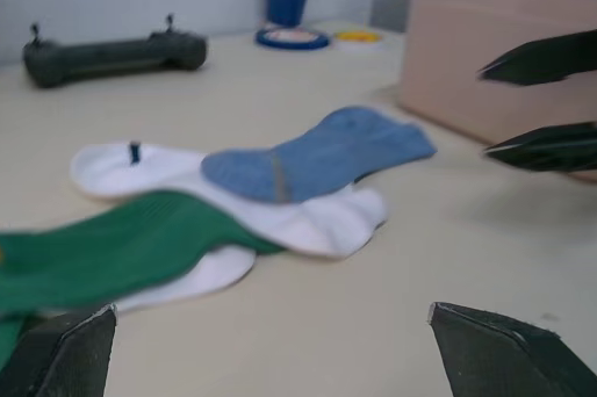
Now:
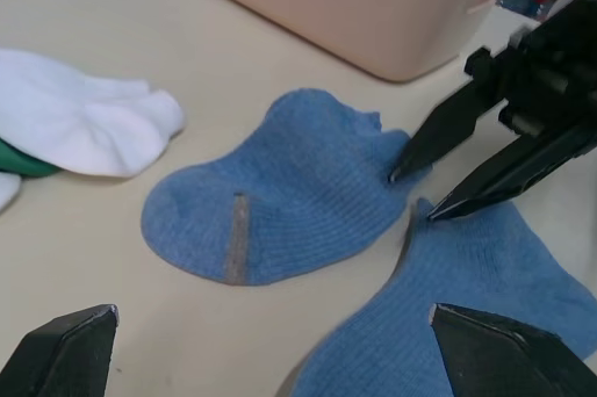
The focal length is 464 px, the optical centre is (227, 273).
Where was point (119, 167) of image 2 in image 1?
[332, 248]
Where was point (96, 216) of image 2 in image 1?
[316, 287]
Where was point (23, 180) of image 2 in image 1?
[258, 256]
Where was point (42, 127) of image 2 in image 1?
[272, 216]
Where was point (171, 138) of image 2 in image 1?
[376, 228]
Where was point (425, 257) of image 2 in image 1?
out of view
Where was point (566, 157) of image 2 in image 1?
out of view
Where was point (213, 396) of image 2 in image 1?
out of view
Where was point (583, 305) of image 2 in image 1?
out of view
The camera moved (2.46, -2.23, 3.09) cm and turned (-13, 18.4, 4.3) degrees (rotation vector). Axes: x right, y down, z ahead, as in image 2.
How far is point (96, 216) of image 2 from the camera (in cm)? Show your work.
In image 1: (316, 287)
Lens distortion: small
With the camera's turn undone = (316, 287) rotated by (13, -18.4, -4.3) degrees = (162, 179)
Shift in x = 162 - 96 = 66 px
Pixels from centre = 162 - 227 = -65 px
Depth = (focal length * move right - pixels from centre * move ahead) / shift = (464 * 2.46 - (-65) * 3.09) / 66 = (1141.44 - (-200.85)) / 66 = 1342.29 / 66 = 20.3 cm
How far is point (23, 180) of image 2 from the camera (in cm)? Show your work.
In image 1: (258, 256)
Lens distortion: small
With the camera's turn undone = (258, 256) rotated by (13, -18.4, -4.3) degrees = (98, 148)
Shift in x = 98 - 23 = 75 px
Pixels from centre = 98 - 227 = -129 px
Depth = (focal length * move right - pixels from centre * move ahead) / shift = (464 * 2.46 - (-129) * 3.09) / 75 = (1141.44 - (-398.61)) / 75 = 1540.05 / 75 = 20.5 cm
